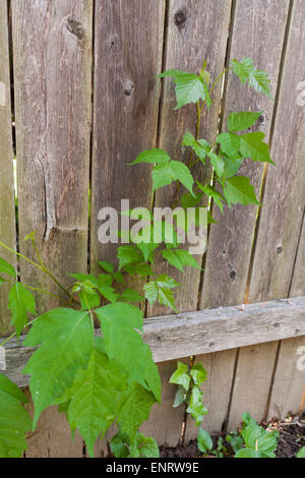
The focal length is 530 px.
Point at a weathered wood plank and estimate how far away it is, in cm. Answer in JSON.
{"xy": [209, 389], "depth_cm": 134.2}
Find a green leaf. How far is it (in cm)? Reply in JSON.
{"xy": [57, 354], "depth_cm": 71.6}
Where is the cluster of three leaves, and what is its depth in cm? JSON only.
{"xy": [93, 369], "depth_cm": 72.5}
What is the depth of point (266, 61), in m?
1.07
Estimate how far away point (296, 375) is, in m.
1.47
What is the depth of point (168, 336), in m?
1.17
